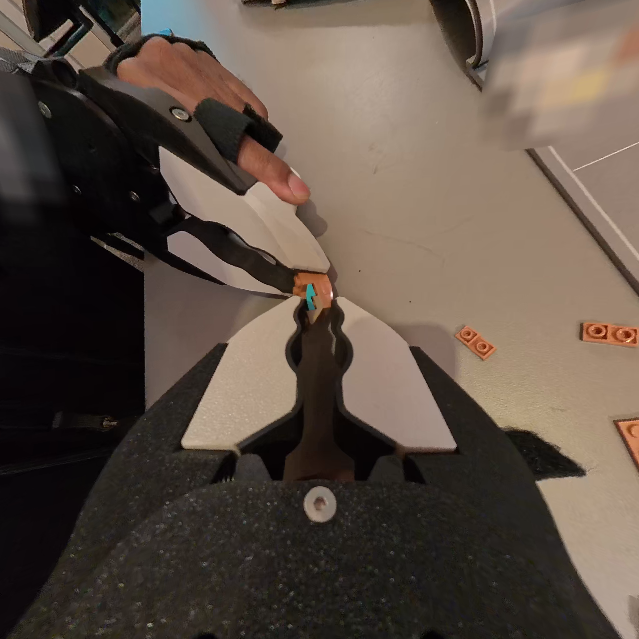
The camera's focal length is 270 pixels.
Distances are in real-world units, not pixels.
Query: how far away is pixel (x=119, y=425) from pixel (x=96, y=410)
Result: 0.7 in
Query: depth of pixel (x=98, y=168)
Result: 5.1 in
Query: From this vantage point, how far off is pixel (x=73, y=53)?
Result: 91.7 in
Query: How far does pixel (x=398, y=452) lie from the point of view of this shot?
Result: 2.5 in
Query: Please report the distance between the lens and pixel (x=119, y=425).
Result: 7.2 in
